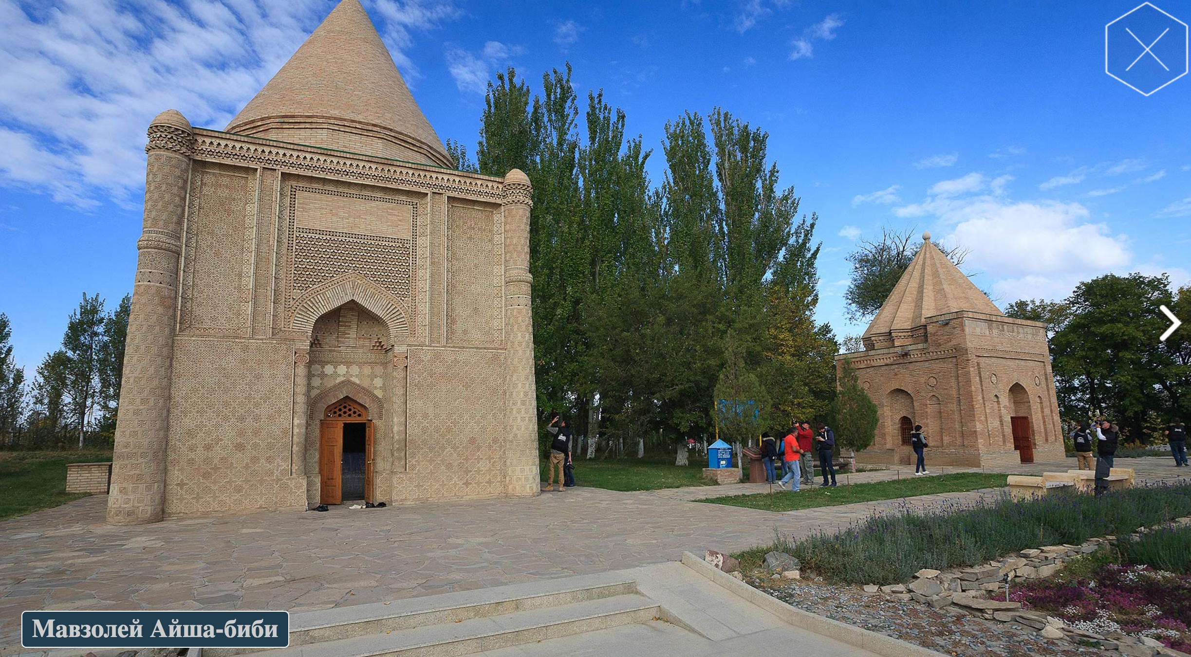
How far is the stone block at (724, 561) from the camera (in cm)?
603.1
